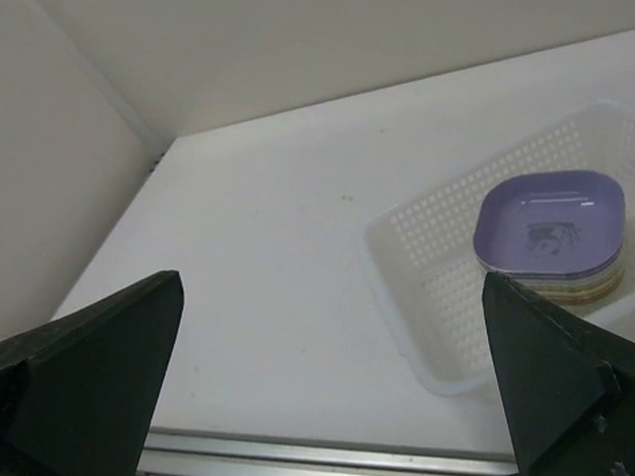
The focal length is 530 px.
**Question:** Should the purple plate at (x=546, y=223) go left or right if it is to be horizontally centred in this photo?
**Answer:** Left

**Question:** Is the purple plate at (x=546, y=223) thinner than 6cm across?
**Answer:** No

